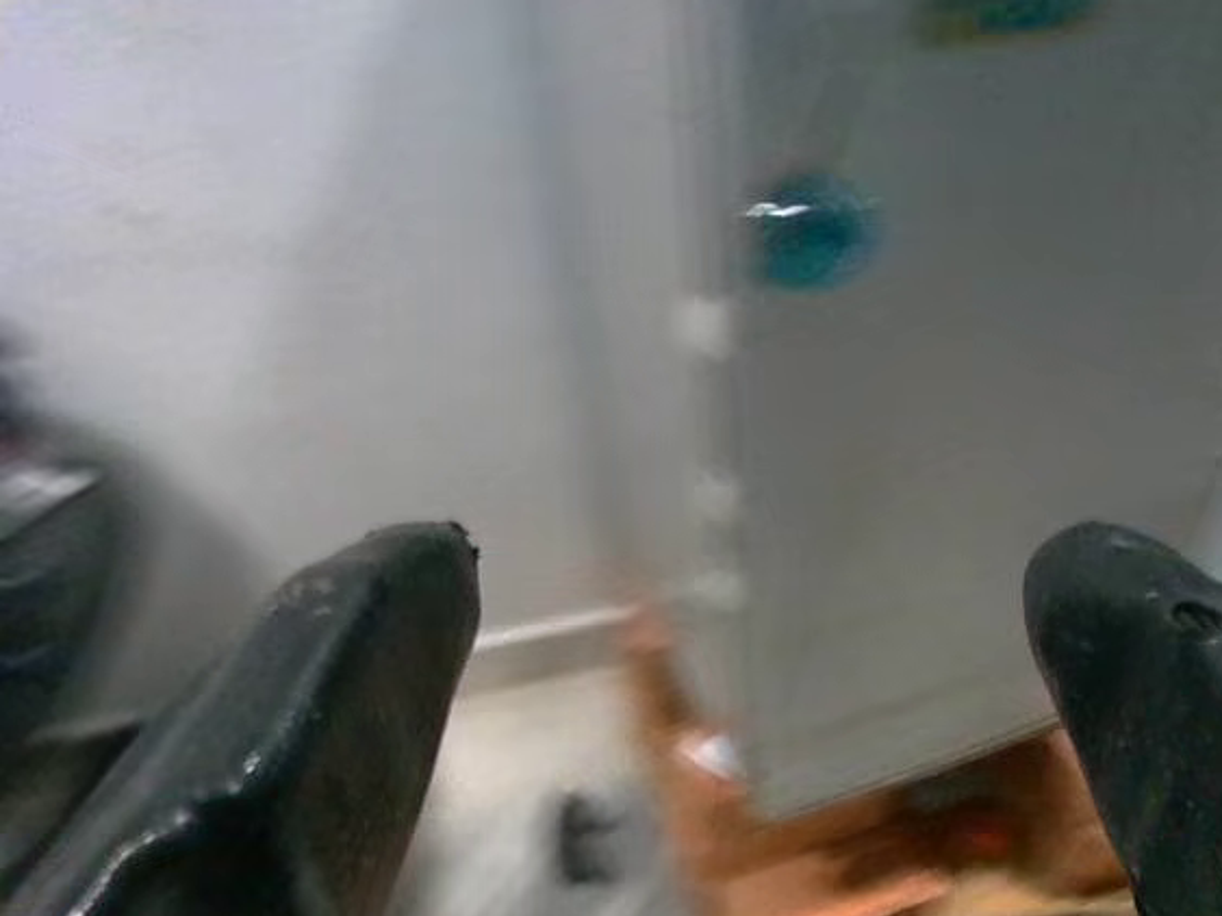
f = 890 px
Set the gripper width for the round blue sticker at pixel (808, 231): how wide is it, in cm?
Around 6.8 centimetres across.
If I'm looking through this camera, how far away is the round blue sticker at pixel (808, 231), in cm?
47.0 centimetres, roughly.
